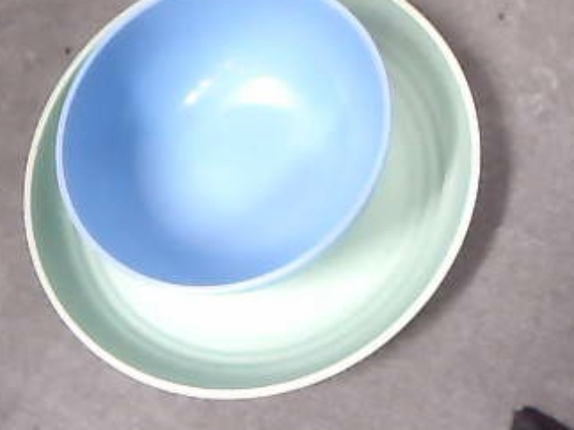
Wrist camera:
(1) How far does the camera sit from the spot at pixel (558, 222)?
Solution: Depth: 0.33 m.
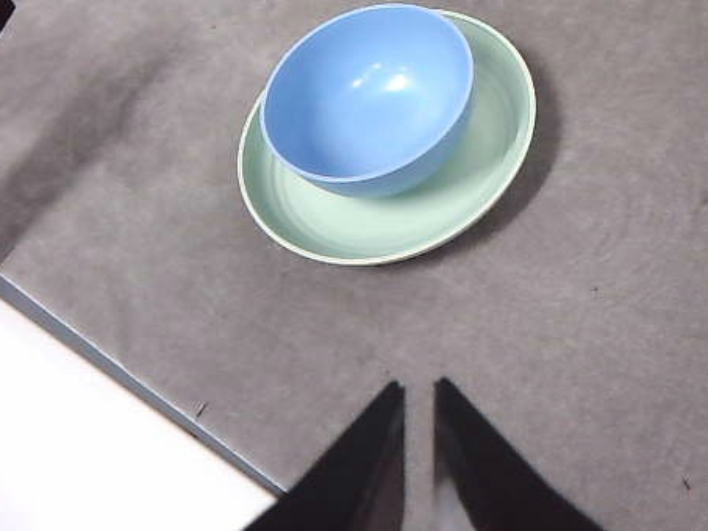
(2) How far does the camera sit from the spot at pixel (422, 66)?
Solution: Depth: 0.45 m.
